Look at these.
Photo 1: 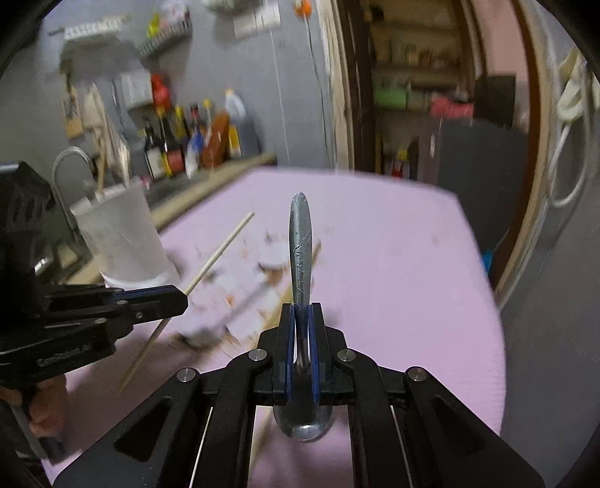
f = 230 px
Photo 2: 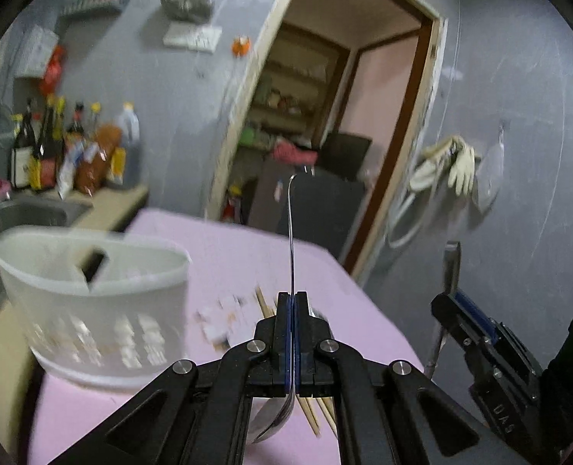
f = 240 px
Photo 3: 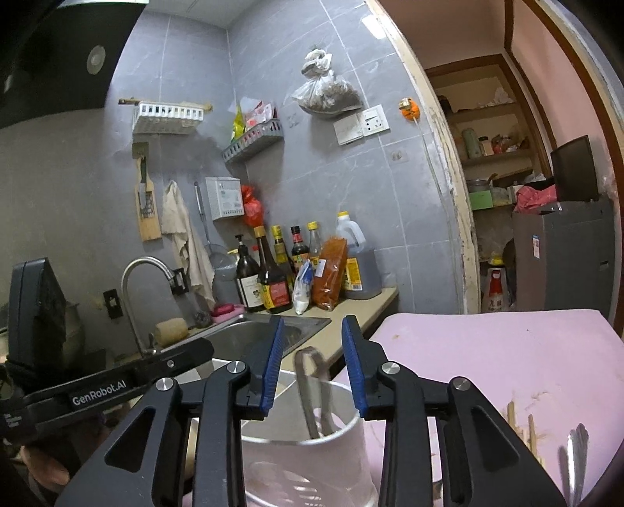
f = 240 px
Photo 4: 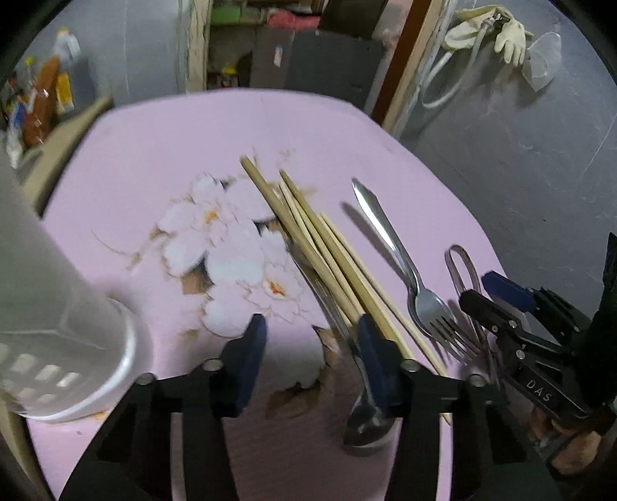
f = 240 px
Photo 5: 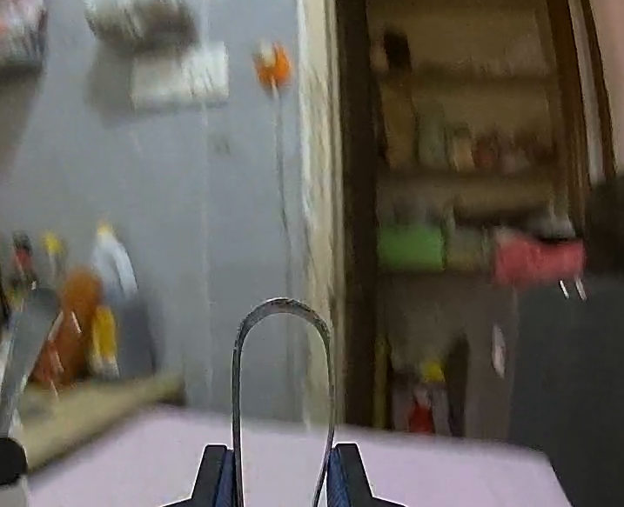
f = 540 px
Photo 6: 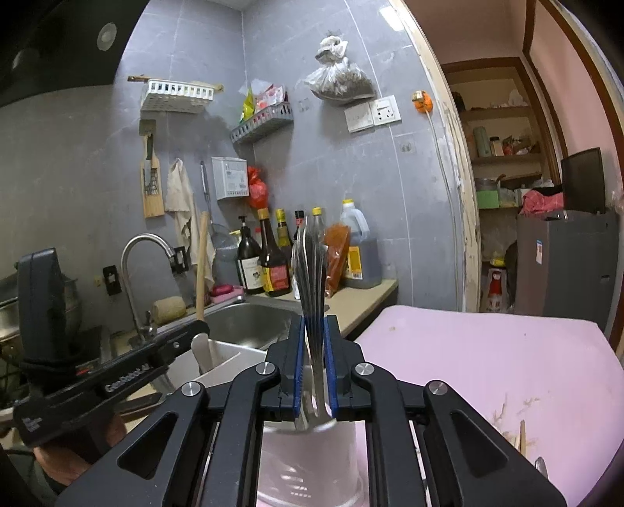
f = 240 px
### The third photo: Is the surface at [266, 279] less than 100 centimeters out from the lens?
yes

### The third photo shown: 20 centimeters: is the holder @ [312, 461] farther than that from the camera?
no

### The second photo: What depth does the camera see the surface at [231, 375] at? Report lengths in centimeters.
6.1

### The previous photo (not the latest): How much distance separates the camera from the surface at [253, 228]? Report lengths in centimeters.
83.9

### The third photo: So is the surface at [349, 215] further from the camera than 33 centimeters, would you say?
yes

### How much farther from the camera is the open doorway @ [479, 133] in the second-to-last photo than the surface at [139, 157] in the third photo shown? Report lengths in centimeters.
143.1

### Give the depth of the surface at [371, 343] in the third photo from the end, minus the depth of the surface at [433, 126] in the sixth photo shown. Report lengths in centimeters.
-42.4

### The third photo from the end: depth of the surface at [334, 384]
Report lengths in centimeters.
11.0

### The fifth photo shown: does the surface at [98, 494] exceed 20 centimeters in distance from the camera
yes

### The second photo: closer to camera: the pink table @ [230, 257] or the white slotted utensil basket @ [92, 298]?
white slotted utensil basket

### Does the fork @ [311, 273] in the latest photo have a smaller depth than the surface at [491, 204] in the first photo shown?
yes

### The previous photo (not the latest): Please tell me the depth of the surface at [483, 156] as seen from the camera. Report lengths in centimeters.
202.0

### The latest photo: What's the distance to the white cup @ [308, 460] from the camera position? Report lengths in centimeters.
9.1

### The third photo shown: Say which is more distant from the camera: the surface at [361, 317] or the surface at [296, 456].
surface at [361, 317]

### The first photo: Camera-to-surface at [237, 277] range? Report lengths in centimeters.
23.8

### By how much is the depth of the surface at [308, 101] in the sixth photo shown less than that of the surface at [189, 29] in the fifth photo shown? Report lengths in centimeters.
11.4

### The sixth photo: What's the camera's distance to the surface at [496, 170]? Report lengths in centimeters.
129.4

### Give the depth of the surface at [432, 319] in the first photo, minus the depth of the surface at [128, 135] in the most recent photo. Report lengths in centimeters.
-36.4

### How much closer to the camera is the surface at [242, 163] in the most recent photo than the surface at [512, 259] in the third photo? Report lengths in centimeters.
29.6

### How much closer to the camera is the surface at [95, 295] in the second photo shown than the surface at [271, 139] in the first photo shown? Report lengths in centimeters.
61.9

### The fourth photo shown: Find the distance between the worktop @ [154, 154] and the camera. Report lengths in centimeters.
18.0

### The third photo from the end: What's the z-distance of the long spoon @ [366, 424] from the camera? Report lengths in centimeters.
9.1

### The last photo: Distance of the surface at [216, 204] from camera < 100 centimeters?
yes

